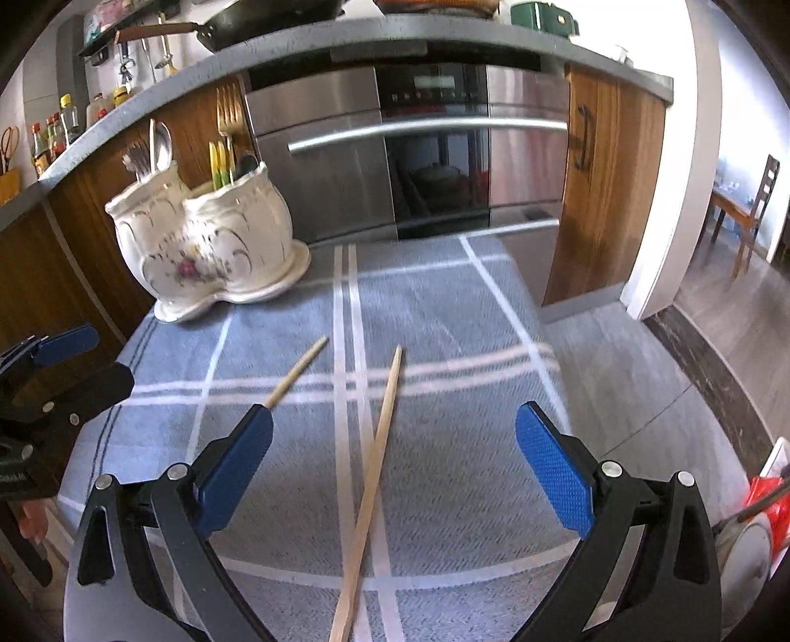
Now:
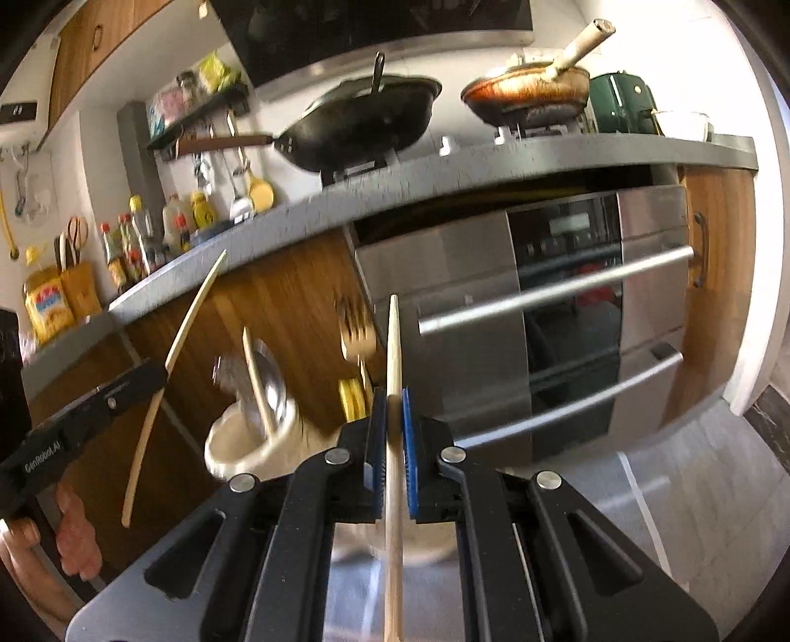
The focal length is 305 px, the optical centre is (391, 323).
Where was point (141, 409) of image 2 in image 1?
[57, 275]
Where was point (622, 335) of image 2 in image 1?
[491, 189]
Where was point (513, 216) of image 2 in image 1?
[381, 70]
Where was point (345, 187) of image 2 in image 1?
[243, 45]
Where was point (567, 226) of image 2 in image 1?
[432, 83]
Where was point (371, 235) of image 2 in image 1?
[261, 86]
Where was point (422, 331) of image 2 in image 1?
[291, 149]
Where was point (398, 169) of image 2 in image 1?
[287, 32]
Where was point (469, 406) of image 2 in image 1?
[339, 235]
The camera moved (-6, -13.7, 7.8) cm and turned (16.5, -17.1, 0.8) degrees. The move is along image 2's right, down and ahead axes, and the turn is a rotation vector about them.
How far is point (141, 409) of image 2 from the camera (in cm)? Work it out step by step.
Same point in image 1: (57, 275)
Lens distortion: too large to triangulate
Depth by eye ≈ 42.3 cm
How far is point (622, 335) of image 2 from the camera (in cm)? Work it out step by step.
Same point in image 1: (491, 189)
Lens distortion: too large to triangulate
Depth by eye ≈ 42.5 cm
